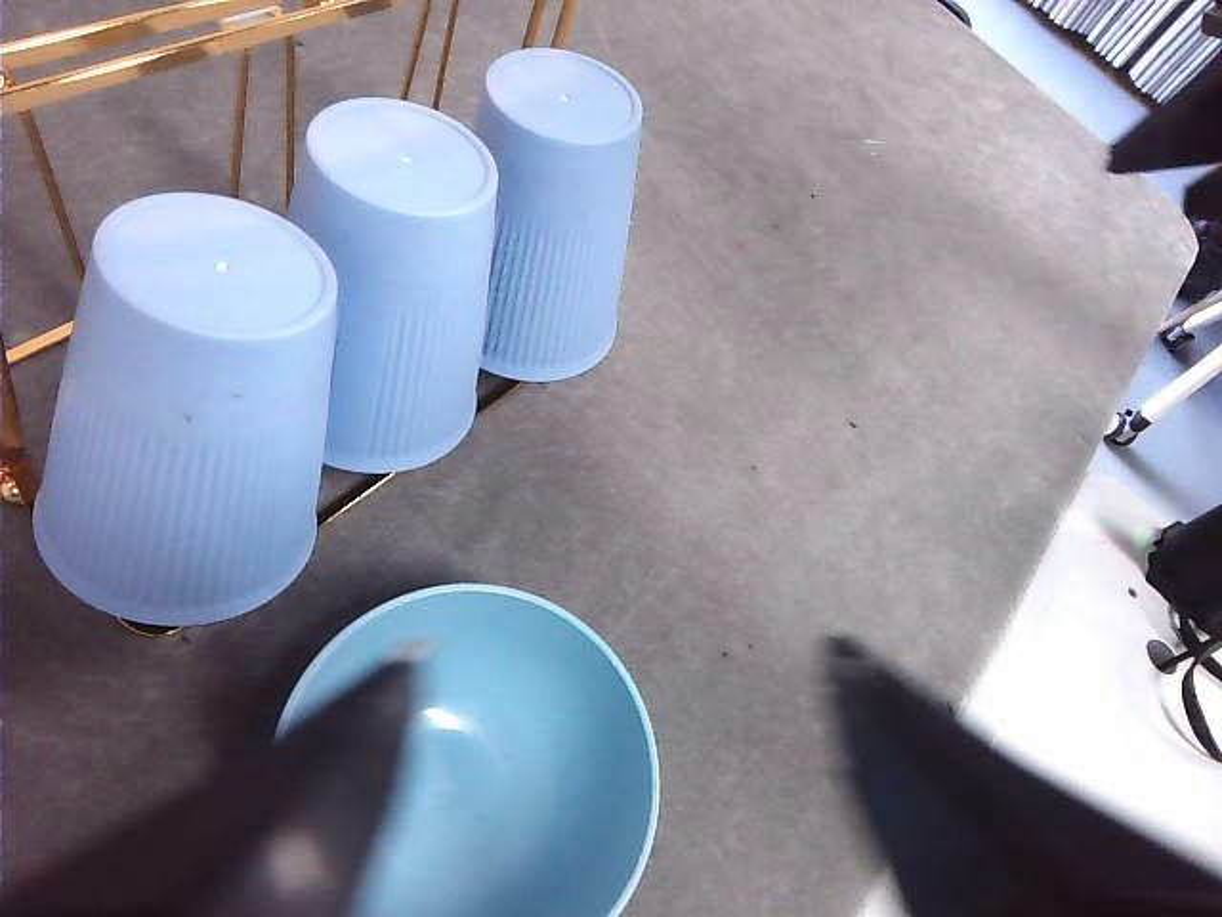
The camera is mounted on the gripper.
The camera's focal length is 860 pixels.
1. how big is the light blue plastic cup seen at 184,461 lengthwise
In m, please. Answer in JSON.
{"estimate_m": 0.127}
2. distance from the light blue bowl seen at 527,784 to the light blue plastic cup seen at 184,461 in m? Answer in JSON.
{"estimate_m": 0.166}
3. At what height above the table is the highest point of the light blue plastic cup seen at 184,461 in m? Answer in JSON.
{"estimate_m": 0.152}
